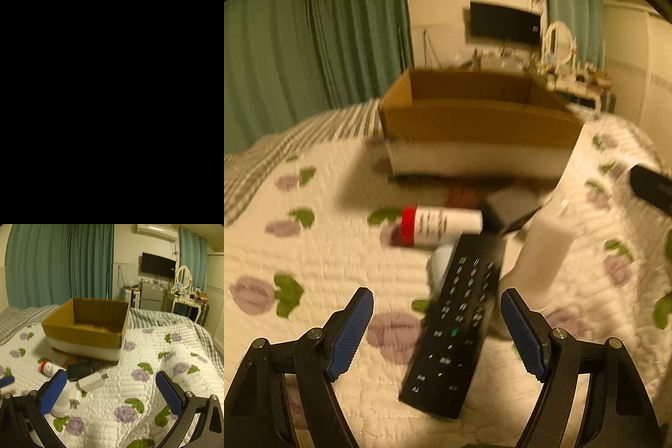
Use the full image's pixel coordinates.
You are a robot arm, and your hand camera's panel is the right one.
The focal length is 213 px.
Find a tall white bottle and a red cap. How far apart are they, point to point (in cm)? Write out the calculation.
Tall white bottle: pixel (551, 237), depth: about 11.3 cm
Red cap: pixel (408, 226), depth: about 19.7 cm
Difference in the image plane: about 9.5 cm
Depth difference = 19.7 - 11.3 = 8.4 cm
Distance = sqrt(difference in the image plane^2 + depth difference^2) = sqrt(9.5^2 + 8.4^2) = 12.7 cm
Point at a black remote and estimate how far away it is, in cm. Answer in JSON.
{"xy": [461, 316], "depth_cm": 14.0}
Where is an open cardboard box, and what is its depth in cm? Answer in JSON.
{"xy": [479, 117], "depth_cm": 17.3}
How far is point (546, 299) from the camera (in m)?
0.13
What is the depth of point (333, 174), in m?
0.27
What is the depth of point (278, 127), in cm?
94.9
